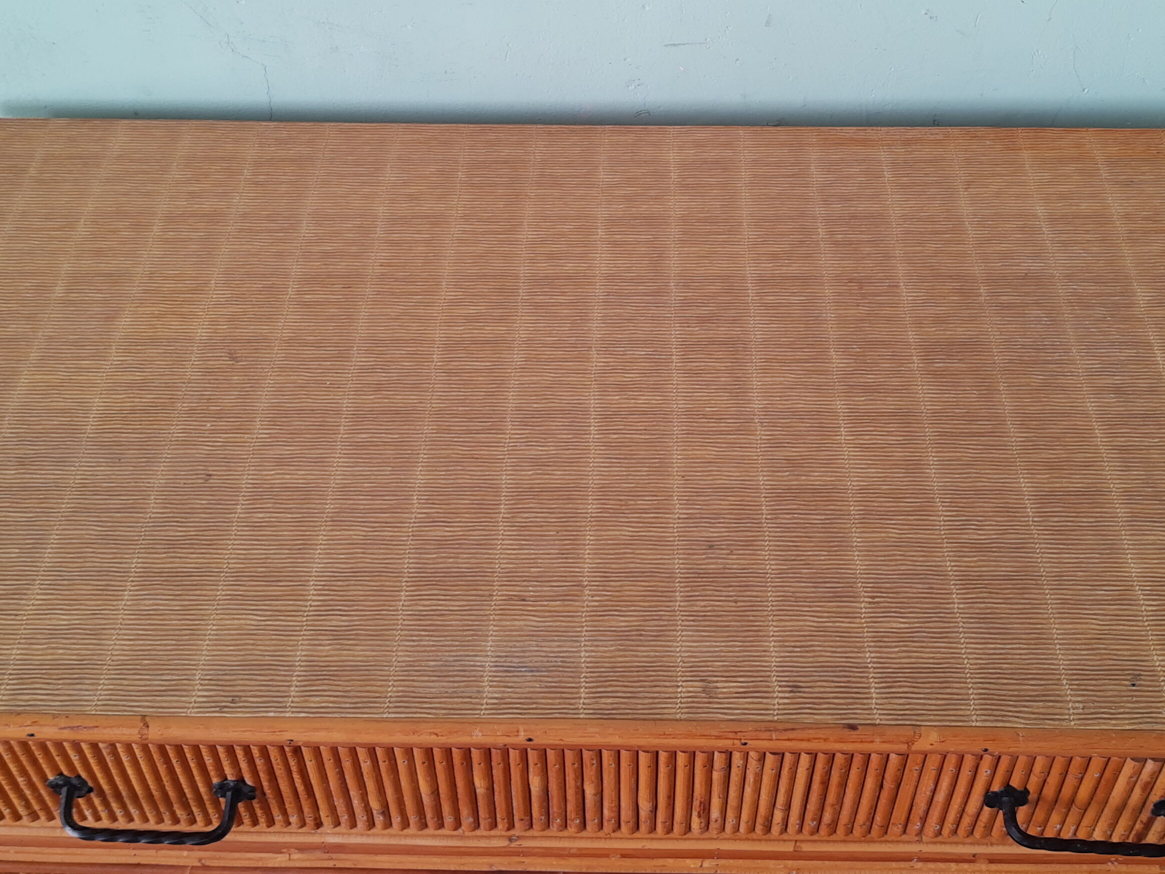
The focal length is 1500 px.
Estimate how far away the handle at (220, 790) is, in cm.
95.6
